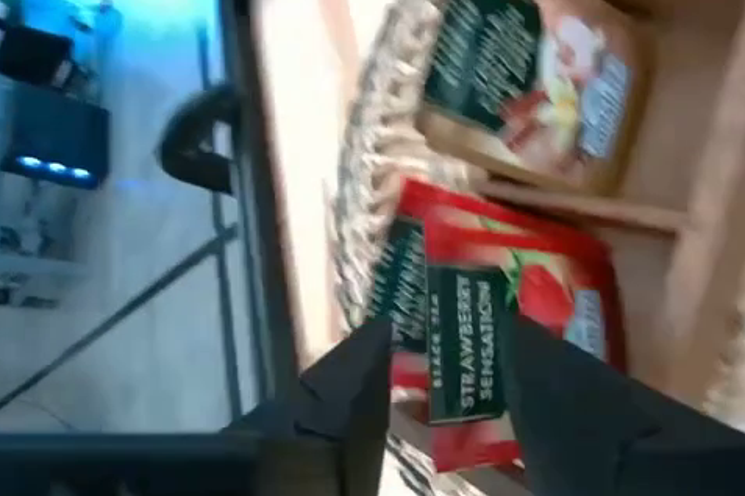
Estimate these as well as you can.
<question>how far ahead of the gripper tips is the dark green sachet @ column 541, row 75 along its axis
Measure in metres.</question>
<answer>0.067</answer>
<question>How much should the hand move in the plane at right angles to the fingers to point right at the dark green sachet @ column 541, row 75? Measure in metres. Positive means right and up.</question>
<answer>[+0.032, +0.053]</answer>
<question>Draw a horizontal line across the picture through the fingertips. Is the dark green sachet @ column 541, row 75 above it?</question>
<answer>yes</answer>
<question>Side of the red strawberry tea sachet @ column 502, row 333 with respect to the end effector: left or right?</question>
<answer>right</answer>
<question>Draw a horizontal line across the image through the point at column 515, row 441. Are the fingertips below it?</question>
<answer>no</answer>
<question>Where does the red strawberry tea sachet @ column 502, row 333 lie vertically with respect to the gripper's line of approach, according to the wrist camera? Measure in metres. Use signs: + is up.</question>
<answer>+0.004</answer>
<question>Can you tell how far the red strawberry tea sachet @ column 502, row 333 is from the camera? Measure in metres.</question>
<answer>0.104</answer>
